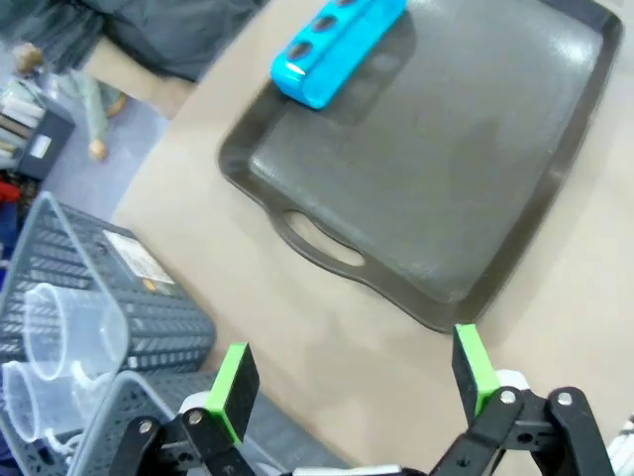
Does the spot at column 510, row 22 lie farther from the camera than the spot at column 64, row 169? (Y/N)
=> N
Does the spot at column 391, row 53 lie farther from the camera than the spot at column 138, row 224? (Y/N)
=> N
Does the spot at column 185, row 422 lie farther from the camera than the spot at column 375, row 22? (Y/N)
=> N
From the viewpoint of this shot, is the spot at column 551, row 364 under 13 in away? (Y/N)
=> Y
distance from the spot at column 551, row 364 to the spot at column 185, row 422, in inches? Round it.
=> 11 in
